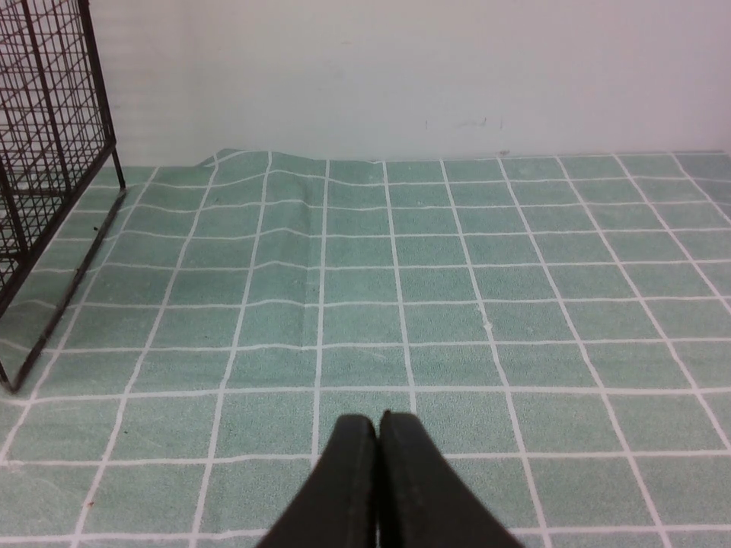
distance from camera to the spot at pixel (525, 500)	296 millimeters
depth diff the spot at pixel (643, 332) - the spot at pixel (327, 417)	69 millimeters
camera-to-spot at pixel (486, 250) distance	471 millimeters
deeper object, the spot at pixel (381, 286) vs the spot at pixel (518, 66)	The spot at pixel (518, 66)
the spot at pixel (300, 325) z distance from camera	393 millimeters
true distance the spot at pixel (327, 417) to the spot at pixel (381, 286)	119 millimeters
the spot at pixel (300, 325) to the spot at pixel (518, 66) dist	300 millimeters
